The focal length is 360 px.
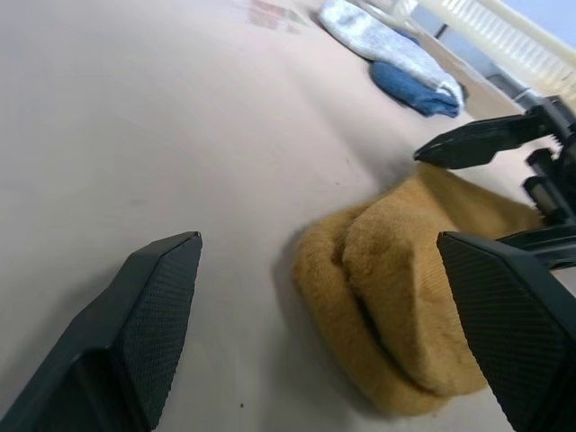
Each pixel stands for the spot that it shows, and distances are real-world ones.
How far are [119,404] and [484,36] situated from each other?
76.9cm

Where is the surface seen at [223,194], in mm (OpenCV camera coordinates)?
(-26, -9, 137)

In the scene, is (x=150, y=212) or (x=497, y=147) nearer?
(x=150, y=212)

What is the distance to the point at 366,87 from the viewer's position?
12.20 inches

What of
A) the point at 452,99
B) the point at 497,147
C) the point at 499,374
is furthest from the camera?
the point at 452,99

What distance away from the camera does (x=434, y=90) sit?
0.340 meters

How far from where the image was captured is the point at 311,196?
164 mm

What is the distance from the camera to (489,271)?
7.7cm

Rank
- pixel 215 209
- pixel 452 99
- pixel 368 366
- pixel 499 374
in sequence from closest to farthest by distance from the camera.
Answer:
pixel 499 374 → pixel 368 366 → pixel 215 209 → pixel 452 99

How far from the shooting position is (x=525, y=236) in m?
0.167

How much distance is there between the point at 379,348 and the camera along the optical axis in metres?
0.104

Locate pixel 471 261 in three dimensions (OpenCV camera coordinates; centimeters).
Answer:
(4.4, 1.1, 8.5)

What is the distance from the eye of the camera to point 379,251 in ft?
0.373

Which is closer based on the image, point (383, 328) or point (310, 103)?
point (383, 328)

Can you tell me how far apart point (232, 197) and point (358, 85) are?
213 millimetres

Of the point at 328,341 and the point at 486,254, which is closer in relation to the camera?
the point at 486,254

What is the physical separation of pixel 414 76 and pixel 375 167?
186 millimetres

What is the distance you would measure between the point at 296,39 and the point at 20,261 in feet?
0.948

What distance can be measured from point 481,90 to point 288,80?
0.411 metres

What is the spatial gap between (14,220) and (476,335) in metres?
0.123

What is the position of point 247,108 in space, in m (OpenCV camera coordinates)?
(-0.023, -0.059, 0.190)

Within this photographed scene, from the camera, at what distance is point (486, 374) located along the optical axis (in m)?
0.078

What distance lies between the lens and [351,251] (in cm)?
11.7
